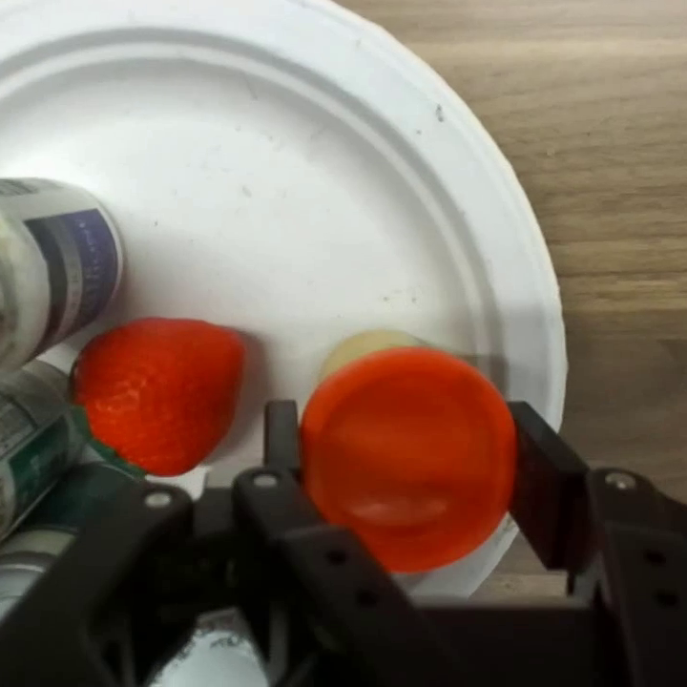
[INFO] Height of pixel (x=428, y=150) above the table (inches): 1
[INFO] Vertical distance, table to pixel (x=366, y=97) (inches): 1
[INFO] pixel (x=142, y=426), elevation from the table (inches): 2
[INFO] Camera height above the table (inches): 8
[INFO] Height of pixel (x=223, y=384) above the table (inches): 1
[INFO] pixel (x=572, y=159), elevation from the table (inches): 0
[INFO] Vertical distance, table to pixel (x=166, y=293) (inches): 0
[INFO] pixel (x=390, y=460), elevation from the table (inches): 2
